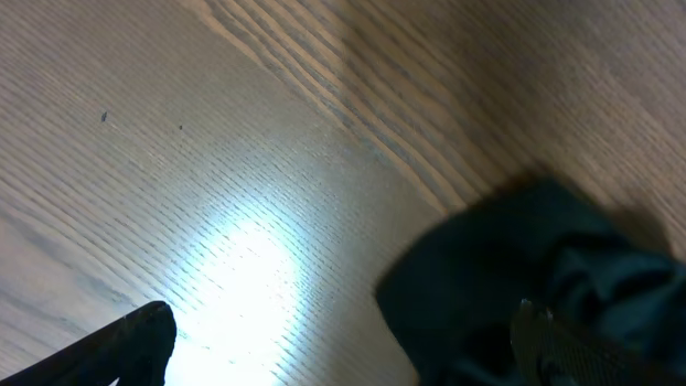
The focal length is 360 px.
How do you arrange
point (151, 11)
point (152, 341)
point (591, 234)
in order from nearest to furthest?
point (152, 341) → point (151, 11) → point (591, 234)

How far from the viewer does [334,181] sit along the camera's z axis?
247mm

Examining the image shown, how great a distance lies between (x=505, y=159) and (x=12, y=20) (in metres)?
0.33

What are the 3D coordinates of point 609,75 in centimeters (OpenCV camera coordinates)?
(17.8, -7.9, 23.6)

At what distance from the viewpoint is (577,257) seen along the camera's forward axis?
25.4 centimetres

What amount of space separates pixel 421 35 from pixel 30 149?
0.27m

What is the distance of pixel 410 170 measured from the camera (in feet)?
0.81

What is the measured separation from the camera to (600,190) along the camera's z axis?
9.87 inches

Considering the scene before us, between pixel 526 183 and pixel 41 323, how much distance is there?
0.37 meters

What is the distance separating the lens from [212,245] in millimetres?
254

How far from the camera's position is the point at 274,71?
0.762 ft

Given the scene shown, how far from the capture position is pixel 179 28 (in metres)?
0.23

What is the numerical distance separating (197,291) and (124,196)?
84mm

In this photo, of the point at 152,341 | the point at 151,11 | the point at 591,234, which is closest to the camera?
the point at 152,341

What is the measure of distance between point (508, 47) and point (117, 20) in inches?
9.91

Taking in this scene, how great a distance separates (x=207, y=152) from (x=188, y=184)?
27 mm

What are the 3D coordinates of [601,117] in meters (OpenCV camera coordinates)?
(0.176, -0.052, 0.241)

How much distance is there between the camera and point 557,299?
0.26 meters

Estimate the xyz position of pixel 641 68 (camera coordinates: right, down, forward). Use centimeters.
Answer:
(19.9, -8.3, 23.5)

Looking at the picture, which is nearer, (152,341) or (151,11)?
(152,341)

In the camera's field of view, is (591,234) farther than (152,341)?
Yes

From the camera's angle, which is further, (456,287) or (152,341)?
(456,287)

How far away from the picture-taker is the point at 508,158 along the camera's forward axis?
0.24 metres
